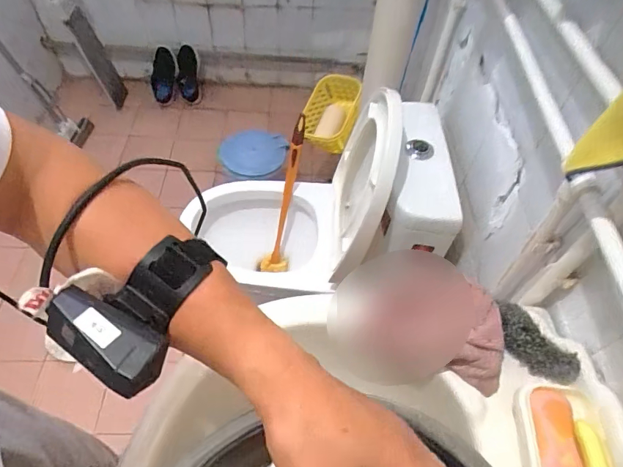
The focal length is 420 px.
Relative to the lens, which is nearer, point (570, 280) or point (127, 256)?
point (127, 256)

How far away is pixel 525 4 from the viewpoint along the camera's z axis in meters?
0.701

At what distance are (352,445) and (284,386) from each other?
4.8cm

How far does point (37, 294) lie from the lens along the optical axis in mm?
237

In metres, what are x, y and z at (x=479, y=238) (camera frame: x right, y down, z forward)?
(0.335, 0.011, 0.842)

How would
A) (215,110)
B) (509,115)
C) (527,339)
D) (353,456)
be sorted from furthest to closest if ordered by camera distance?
(215,110) > (509,115) > (527,339) > (353,456)

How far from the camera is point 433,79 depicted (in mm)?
1181

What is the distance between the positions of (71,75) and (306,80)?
1137 millimetres

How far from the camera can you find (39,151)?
257 mm

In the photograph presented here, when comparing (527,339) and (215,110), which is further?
(215,110)

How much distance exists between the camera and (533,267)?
0.615 meters

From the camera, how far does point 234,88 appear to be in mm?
2242

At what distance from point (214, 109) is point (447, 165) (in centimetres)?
167.7

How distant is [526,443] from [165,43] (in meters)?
2.164

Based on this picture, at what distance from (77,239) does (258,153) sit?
49.68 inches

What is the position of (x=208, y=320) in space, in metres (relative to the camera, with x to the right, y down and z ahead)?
(-0.060, 0.051, 0.246)

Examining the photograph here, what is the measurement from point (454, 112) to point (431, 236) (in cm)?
40.1

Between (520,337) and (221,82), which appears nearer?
(520,337)

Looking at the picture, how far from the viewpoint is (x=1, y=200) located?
249mm

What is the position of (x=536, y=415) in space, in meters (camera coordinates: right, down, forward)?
(0.233, 0.188, 0.437)

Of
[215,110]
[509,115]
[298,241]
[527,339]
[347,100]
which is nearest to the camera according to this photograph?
[527,339]

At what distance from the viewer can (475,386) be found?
0.497 metres

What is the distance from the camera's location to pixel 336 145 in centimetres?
140.1
